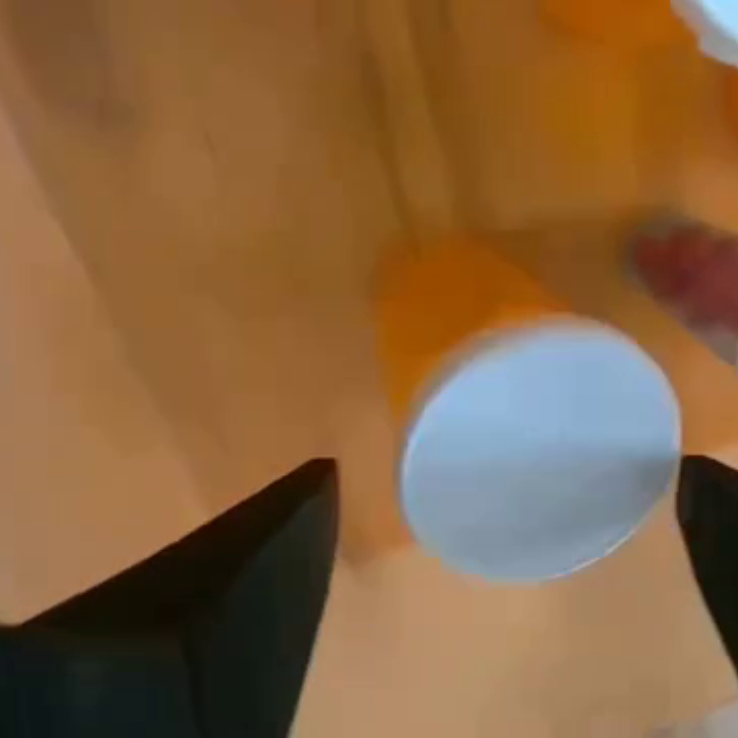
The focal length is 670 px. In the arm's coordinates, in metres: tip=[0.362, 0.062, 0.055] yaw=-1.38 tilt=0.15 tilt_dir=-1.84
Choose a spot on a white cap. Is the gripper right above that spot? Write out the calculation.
White cap: pixel (540, 441)
Where the gripper would land: (520, 479)
Offset right in the picture ≈ 0.000 m
Offset up in the picture ≈ 0.014 m
Picture right, in the arm's axes = (cos(yaw), sin(yaw)) = (cos(-1.38), sin(-1.38)) = (0.190, -0.982)
Picture up, in the arm's axes = (-sin(yaw), cos(yaw)) = (0.982, 0.190)
Move = offset right * picture right + offset up * picture up = 0.000 * (0.190, -0.982) + 0.014 * (0.982, 0.190) = (0.014, 0.003) m
Target = tip + move = (0.362, 0.062) + (0.014, 0.003) = (0.376, 0.065) m
Distance to move = sqrt(0.014^2 + 0.003^2) = 0.014 m
Lined up (within 0.02 m)? 0.014 < 0.02, so yes
